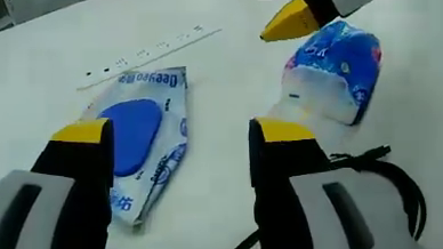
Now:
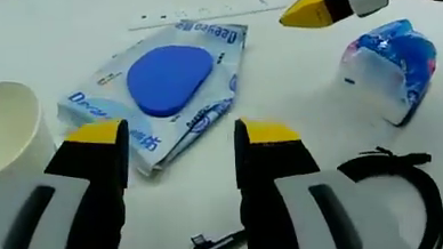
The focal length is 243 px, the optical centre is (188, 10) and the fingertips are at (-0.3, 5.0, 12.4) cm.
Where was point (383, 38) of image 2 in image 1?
[319, 49]
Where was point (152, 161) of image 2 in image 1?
[130, 219]
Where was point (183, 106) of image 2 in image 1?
[143, 162]
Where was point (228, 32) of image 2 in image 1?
[169, 76]
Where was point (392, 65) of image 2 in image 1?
[330, 74]
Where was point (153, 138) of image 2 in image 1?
[126, 199]
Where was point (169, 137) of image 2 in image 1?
[139, 194]
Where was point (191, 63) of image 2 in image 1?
[141, 116]
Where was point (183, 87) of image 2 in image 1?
[140, 142]
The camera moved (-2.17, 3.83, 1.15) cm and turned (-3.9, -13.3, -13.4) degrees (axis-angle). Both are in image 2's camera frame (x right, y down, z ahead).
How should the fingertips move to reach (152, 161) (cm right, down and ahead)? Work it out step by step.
Match in image 1: (130, 219)
Lens distortion: too large to triangulate
Depth ≈ 14.2 cm
Right of the camera ≈ -2.5 cm
Down from the camera ≈ 10.4 cm
From the fingertips = (right, down, depth) − fingertips = (-2.5, 10.4, 14.2) − (-0.3, 5.0, 12.4) = (-2.2, 5.4, 1.8) cm
Would the fingertips close on that exact spot? no
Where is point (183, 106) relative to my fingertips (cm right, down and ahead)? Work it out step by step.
Match in image 1: (143, 162)
Lens distortion: too large to triangulate
Depth ≈ 20.6 cm
Right of the camera ≈ -0.5 cm
Down from the camera ≈ 8.7 cm
From the fingertips = (right, down, depth) − fingertips = (-0.5, 8.7, 20.6) − (-0.3, 5.0, 12.4) = (-0.2, 3.7, 8.2) cm
Would the fingertips close on that exact spot? no
